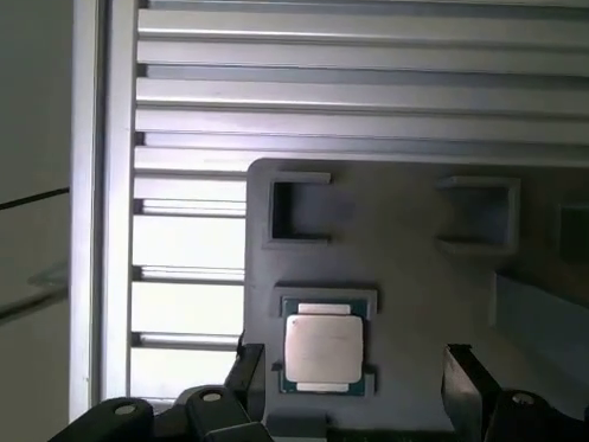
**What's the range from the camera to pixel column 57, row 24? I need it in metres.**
1.139 m.

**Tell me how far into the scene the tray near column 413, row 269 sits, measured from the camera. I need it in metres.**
0.265 m.

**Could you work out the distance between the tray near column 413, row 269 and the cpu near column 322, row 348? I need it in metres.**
0.068 m.

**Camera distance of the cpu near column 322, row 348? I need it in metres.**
0.255 m.

